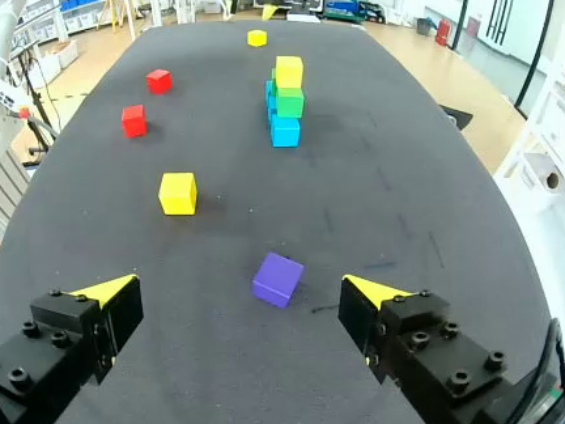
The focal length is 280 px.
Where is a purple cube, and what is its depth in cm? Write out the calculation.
Pixel: (277, 278)
Edges: (257, 270), (295, 288)
Span in pixels = √((295 − 257)² + (288 − 270)²) = 42 px
Physical span ≈ 3.1 cm
Depth = focal length × physical span / span in pixels = 280 × 3.1 / 42 = 20.7 cm
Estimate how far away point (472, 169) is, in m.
0.308
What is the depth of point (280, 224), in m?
0.260
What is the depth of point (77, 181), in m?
0.302
